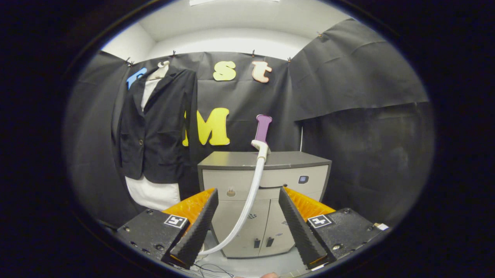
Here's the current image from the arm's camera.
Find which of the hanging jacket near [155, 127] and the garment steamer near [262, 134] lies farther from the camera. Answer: The garment steamer.
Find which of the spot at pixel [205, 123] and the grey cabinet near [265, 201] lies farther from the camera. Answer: The spot at pixel [205, 123].
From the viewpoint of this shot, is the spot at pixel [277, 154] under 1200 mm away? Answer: yes
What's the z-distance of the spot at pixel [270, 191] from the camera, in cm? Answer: I'd estimate 42.4 cm.
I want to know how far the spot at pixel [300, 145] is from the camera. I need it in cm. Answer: 98.8 cm.
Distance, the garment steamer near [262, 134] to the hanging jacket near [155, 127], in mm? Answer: ~777 mm
